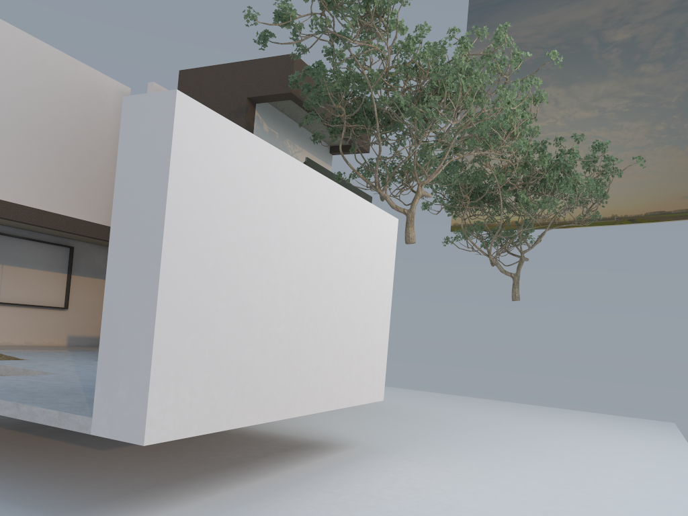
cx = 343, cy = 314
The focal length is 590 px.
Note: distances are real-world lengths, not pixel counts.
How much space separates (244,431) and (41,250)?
6338 millimetres

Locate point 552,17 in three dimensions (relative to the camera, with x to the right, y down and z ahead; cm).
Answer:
(721, -1024, 2049)

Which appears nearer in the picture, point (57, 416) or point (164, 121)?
point (164, 121)

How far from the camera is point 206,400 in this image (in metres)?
4.42

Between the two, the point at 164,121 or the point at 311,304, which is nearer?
the point at 164,121

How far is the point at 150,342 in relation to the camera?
390cm

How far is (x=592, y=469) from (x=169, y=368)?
5805 mm

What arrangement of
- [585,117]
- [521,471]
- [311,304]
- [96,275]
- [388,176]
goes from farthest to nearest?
[585,117] > [96,275] > [388,176] > [521,471] > [311,304]

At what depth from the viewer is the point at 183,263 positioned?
13.4 feet

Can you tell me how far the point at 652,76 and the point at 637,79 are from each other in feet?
1.43

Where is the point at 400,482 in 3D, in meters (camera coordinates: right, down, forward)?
(0.57, 1.72, 6.05)

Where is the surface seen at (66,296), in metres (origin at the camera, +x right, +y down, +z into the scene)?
(-5.65, -0.35, 12.07)

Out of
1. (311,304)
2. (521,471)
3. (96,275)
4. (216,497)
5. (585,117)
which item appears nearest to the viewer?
(216,497)

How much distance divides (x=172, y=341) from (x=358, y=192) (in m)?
9.87

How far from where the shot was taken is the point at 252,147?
4740 millimetres

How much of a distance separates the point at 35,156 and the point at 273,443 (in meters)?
7.79

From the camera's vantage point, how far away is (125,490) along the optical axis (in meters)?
5.00

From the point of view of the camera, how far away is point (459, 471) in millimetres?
6806

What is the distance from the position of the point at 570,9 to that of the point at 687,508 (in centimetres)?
1920

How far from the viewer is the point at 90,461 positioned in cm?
584

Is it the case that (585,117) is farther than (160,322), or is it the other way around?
(585,117)

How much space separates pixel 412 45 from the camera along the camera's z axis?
8663 mm

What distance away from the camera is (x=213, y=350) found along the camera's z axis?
4456 millimetres
